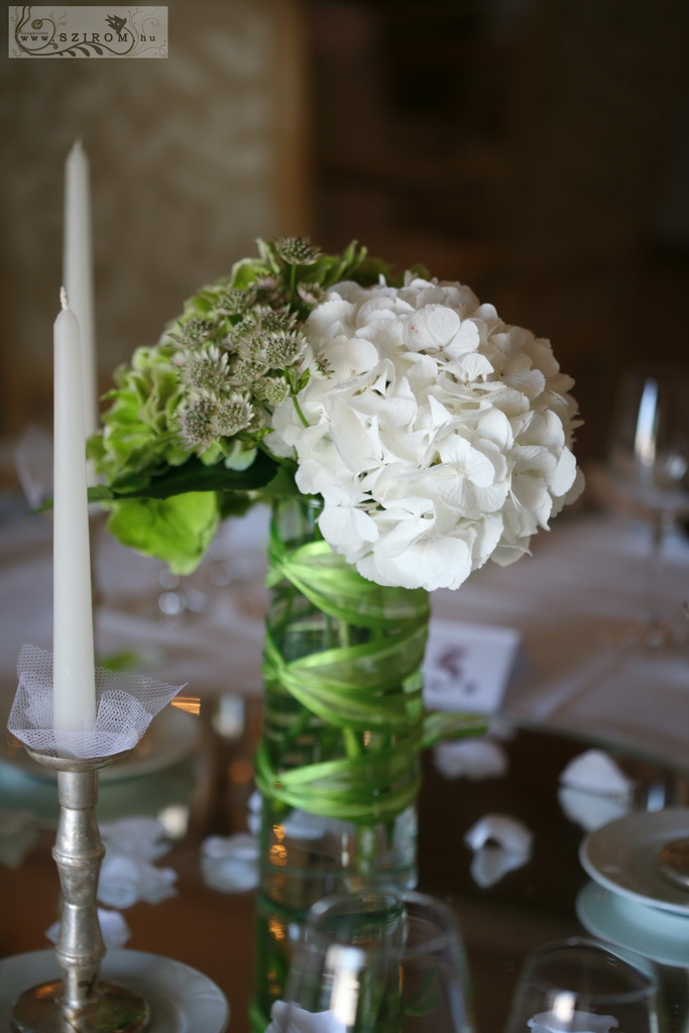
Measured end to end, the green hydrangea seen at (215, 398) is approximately 190 millimetres.
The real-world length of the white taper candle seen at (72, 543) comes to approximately 201 millimetres.
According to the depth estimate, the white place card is 1274 millimetres from the camera.
